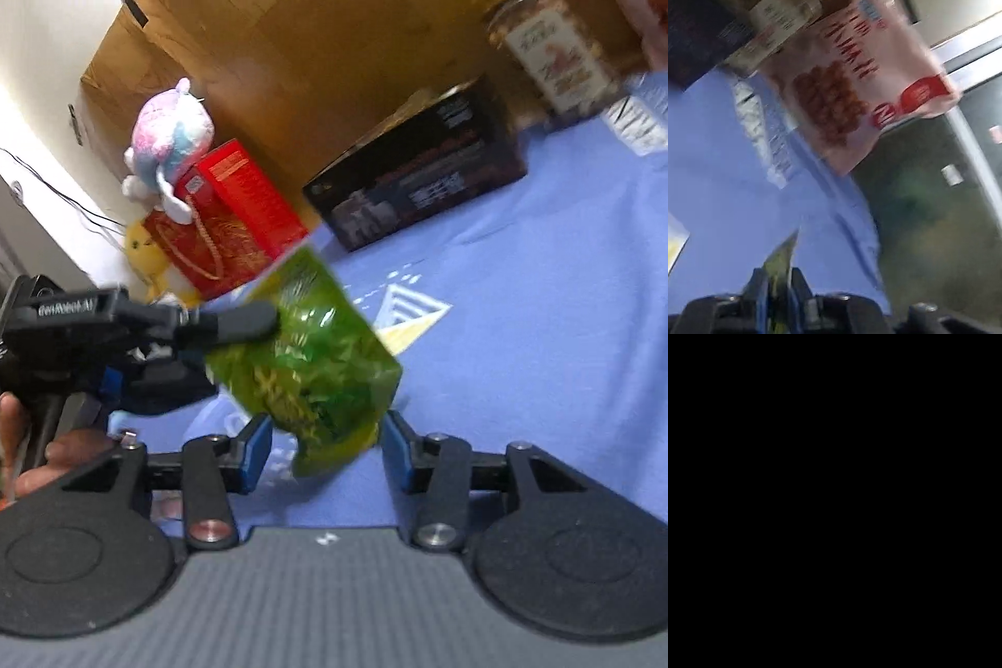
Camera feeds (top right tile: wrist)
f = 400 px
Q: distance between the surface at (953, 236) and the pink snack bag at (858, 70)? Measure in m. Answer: Approximately 0.357 meters.
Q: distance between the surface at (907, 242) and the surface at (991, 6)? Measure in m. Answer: Approximately 0.498 meters.
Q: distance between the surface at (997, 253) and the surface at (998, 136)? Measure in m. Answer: Approximately 0.213 meters.
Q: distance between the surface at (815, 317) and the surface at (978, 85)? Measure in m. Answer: Approximately 0.732 meters.
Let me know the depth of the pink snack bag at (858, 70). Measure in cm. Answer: Around 53.0 centimeters.
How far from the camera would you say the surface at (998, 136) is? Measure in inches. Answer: Estimated at 27.7 inches.
